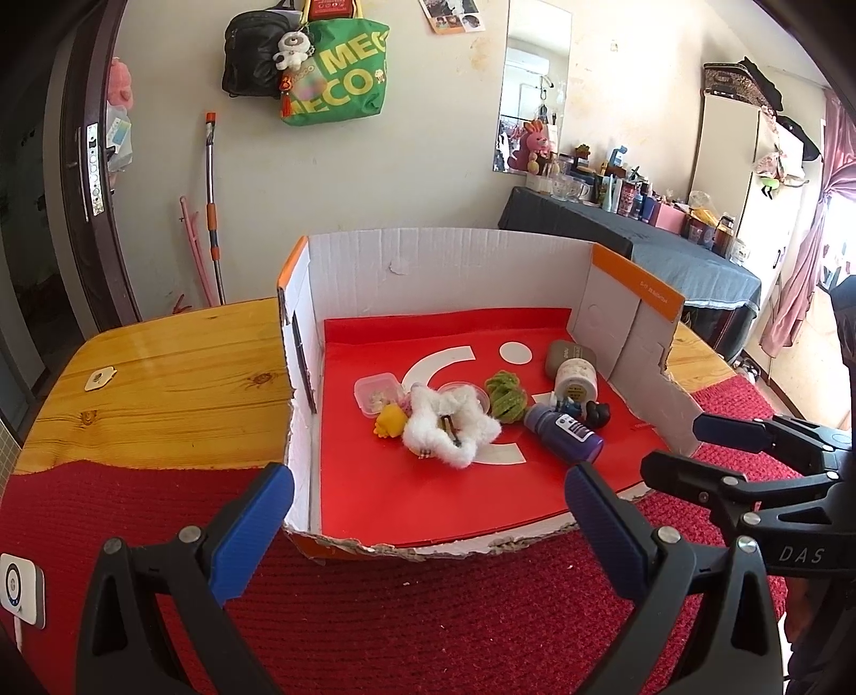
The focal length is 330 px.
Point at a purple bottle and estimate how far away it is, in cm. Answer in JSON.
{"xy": [560, 433], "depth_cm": 20.4}
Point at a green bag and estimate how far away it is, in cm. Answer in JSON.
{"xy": [349, 95], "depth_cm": 70.0}
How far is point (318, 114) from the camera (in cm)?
73.2
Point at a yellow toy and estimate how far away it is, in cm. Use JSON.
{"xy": [390, 423], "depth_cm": 21.6}
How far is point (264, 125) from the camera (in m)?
0.790
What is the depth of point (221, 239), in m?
0.997
